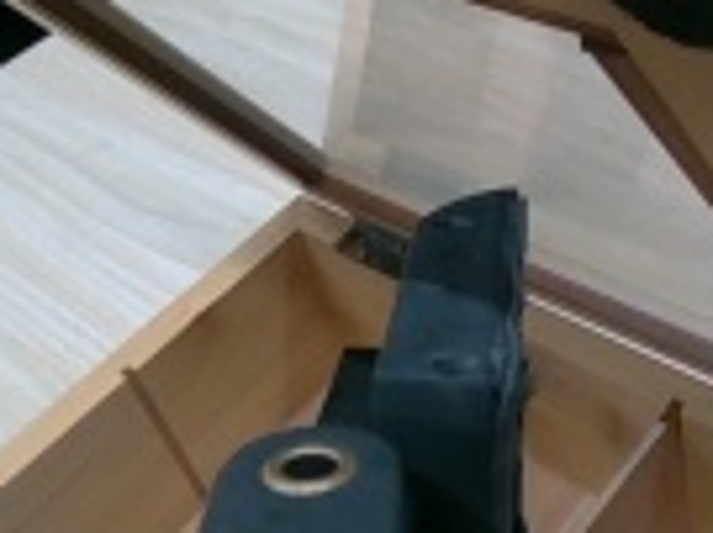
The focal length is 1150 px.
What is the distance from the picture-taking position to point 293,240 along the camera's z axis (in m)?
0.363

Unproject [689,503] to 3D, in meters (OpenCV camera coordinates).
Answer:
(0.091, 0.065, 0.308)

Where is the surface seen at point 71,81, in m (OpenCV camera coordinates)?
(-0.141, -0.095, 0.607)

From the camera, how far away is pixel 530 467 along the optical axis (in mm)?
359

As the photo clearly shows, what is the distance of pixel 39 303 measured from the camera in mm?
490

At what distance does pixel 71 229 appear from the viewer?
0.522 meters

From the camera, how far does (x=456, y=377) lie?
0.076 m

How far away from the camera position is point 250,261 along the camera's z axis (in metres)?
0.358

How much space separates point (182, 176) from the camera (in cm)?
52.8

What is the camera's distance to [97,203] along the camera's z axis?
0.529 meters

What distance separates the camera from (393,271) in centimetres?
34.6

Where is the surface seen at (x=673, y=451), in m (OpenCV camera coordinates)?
(0.081, 0.047, 0.287)

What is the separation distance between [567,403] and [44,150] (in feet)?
1.104

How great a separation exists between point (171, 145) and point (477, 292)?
47.3 centimetres
